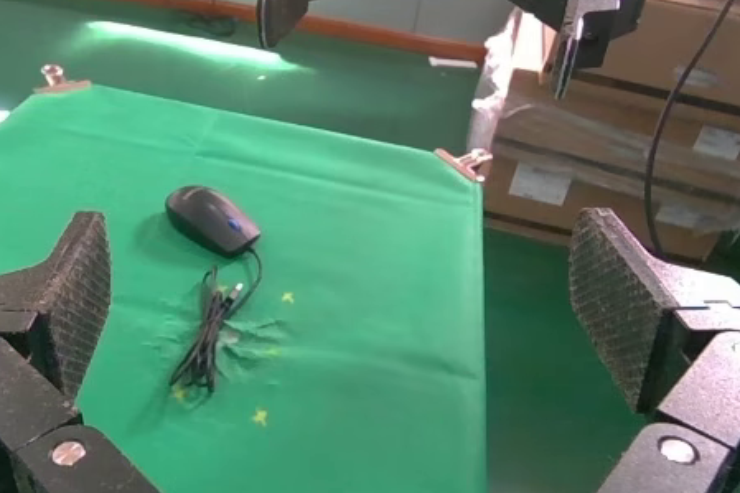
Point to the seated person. I can't tell, because I don't see any seated person.
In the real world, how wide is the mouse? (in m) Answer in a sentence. To fit around the mouse, the fingers should spread 0.055 meters.
